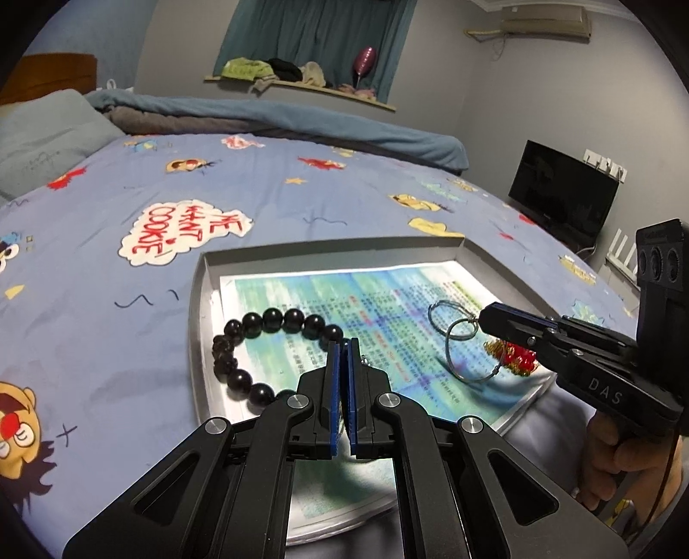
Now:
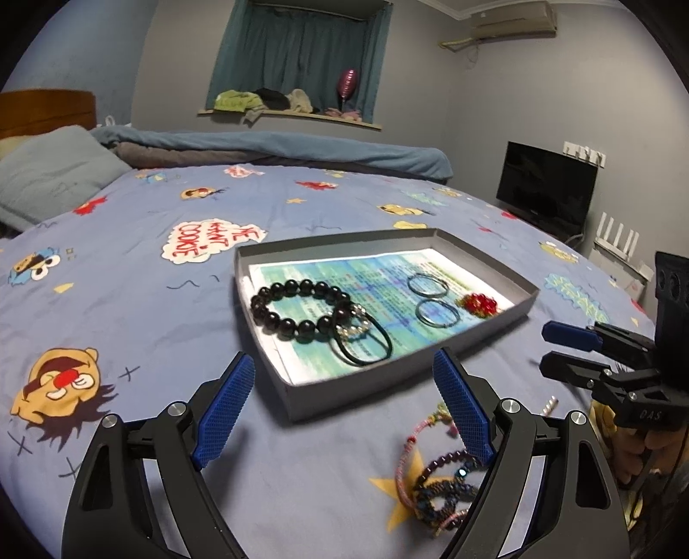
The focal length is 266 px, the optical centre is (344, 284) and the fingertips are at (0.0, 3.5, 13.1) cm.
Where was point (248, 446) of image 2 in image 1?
out of view
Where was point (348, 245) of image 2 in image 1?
[355, 254]
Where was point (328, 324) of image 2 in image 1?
[320, 388]
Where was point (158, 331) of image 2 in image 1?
[96, 375]
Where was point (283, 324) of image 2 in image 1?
[255, 391]
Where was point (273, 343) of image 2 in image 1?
[241, 417]
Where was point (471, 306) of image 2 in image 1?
[504, 355]
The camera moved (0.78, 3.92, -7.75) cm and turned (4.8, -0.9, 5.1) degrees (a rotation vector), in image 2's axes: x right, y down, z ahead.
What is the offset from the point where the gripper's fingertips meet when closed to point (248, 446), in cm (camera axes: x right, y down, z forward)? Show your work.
Same point in image 1: out of view, so can't triangulate
Estimated depth: about 11.8 cm
Right of the camera: about -5.2 cm
Down from the camera: about 8.8 cm
Offset = (right, down, depth) - fingertips = (-5.2, 8.8, 11.8) - (0.0, 3.5, 13.1) = (-5.2, 5.3, -1.3) cm
Would the fingertips close on that exact spot? no
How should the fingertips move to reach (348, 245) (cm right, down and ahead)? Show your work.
Same point in image 1: (355, 254)
Lens distortion: small
Corrected for the turn = (355, 254) rotated by (-4.8, 0.9, -5.1) degrees = (357, 275)
Parallax in y = 275 - 245 = 30 px
Pixels from centre = 275 - 284 = -9 px
Depth = (focal length * move down - pixels from centre * move ahead) / parallax = (266 * 3.92 - (-9) * (-7.75)) / 30 = (1042.72 - 69.75) / 30 = 972.97 / 30 = 32.4 cm
Right of the camera = (x - centre x) * depth / focal length = (348 - 344) * 32.4 / 266 = 0.5 cm
Down from the camera = (y - centre y) * depth / focal length = (245 - 284) * 32.4 / 266 = -4.8 cm
Offset = (right, down, depth) - fingertips = (0.5, -4.8, 32.4) - (0.0, 3.5, 13.1) = (0.5, -8.3, 19.3) cm
Would the fingertips close on that exact spot? no
